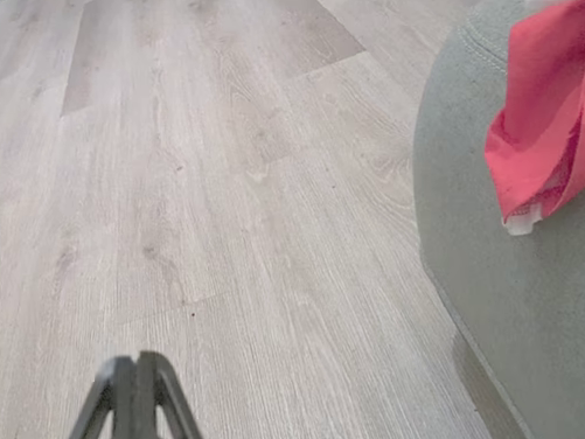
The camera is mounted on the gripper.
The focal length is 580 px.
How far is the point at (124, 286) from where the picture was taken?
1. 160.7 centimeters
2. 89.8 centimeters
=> 2. 89.8 centimeters
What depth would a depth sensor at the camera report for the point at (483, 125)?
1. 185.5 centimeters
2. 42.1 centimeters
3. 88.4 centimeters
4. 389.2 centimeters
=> 2. 42.1 centimeters
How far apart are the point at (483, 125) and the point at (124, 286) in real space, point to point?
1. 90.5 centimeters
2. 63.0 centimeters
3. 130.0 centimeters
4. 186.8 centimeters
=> 2. 63.0 centimeters
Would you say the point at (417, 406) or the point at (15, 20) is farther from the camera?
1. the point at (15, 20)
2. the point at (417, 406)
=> 1. the point at (15, 20)
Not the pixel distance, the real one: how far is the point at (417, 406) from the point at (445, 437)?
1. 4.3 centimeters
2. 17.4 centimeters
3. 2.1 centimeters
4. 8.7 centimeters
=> 1. 4.3 centimeters
